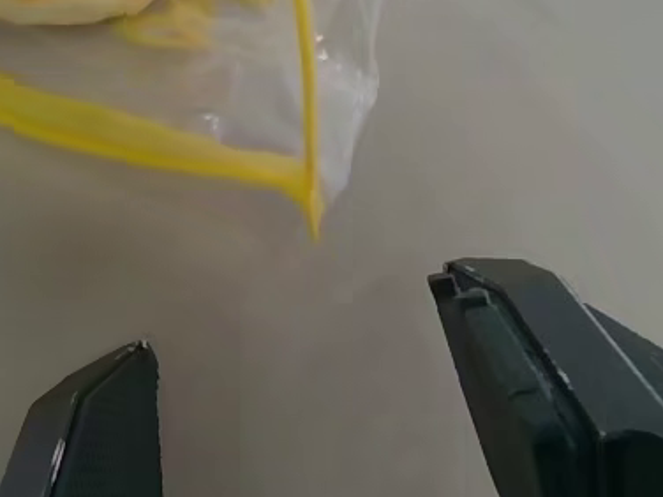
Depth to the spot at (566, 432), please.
64mm.
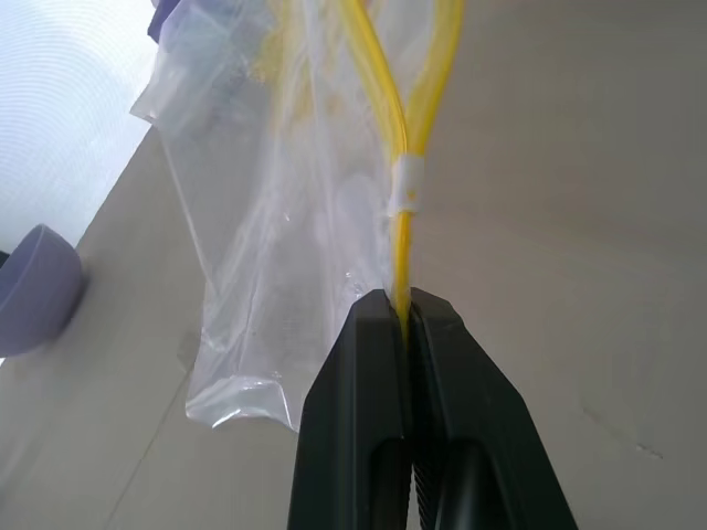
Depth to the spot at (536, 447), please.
59mm.
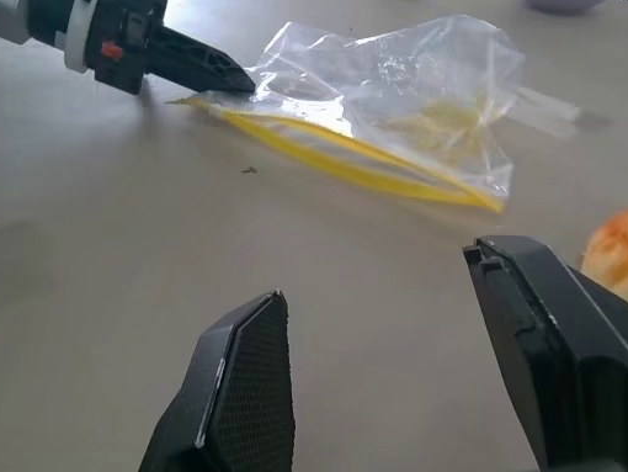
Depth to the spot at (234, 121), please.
314mm.
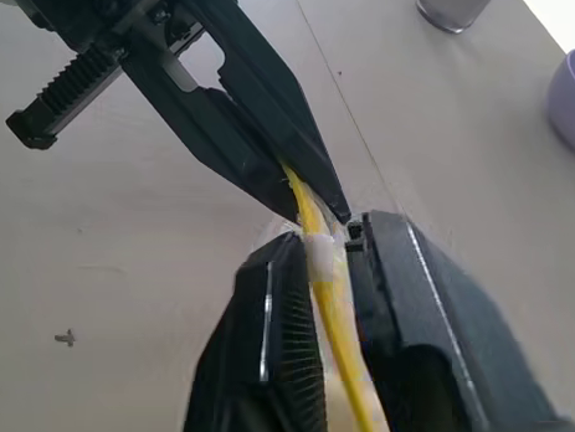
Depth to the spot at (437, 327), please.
62mm.
